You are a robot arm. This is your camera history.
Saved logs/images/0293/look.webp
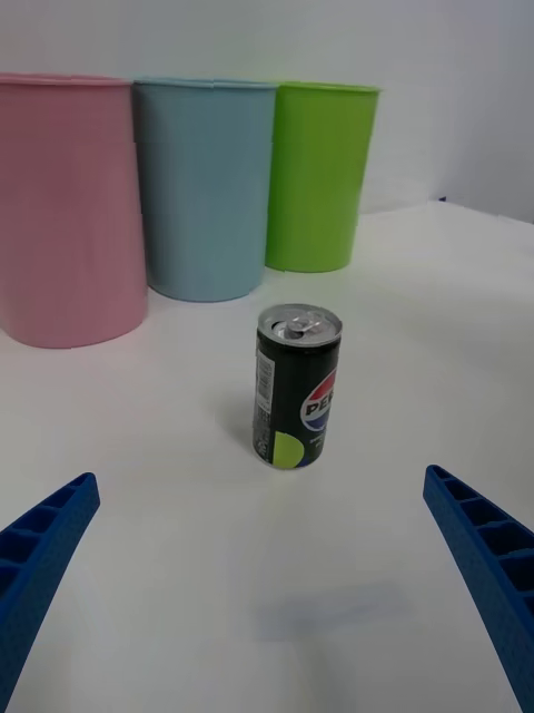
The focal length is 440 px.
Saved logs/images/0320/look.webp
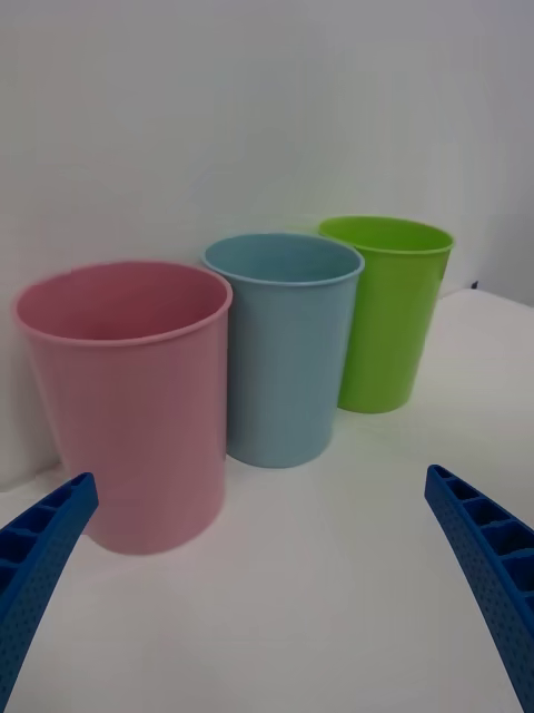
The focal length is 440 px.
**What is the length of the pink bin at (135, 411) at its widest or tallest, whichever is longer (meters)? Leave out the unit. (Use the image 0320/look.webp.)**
0.266

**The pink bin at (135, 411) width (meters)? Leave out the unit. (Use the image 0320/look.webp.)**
0.144

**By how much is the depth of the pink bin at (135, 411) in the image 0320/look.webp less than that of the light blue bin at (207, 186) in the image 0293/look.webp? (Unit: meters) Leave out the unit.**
0.132

